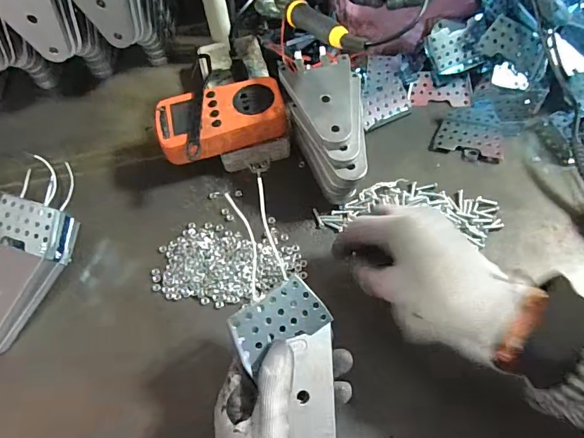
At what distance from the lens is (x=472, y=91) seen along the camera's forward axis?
1.661 ft

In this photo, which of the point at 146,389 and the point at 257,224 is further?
the point at 257,224

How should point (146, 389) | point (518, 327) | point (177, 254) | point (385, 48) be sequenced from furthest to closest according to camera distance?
point (385, 48) → point (177, 254) → point (146, 389) → point (518, 327)

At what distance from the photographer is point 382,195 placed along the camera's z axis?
43.4 cm

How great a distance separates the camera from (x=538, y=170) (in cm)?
45.4

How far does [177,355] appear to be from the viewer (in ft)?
1.234

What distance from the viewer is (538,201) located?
43.1 cm

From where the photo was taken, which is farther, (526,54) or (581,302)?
(526,54)

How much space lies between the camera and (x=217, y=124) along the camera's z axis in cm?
41.6

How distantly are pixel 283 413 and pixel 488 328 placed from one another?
140 millimetres

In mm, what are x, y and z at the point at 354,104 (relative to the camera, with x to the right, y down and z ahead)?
(58, -107, 398)

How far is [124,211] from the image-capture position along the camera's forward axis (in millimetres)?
452

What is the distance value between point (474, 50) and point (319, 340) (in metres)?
0.392

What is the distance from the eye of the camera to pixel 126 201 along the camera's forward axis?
1.508 feet

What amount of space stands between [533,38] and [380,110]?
0.186 meters

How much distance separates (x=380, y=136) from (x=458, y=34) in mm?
152

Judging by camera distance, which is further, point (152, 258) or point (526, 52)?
point (526, 52)

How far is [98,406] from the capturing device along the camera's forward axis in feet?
1.179

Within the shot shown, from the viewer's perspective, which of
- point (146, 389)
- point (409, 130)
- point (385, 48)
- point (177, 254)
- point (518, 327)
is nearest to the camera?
point (518, 327)

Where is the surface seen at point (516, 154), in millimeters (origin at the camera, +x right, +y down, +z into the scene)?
(246, -71, 468)

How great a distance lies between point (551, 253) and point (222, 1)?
440 millimetres

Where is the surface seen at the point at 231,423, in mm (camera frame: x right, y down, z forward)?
(-38, 129, 269)

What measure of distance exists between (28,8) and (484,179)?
0.491m
